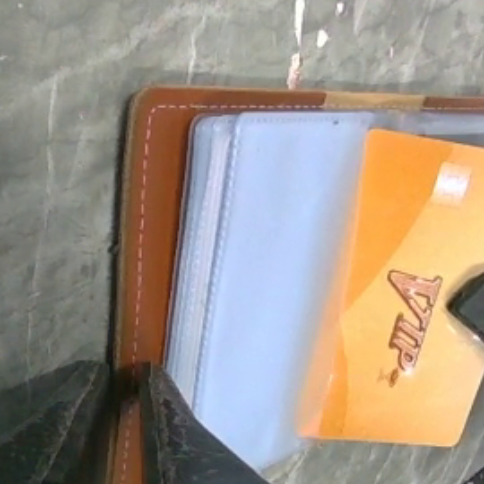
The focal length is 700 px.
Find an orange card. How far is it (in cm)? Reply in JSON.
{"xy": [447, 212], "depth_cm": 17.9}
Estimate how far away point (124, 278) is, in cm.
14.4
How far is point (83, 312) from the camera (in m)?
0.145
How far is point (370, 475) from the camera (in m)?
0.256
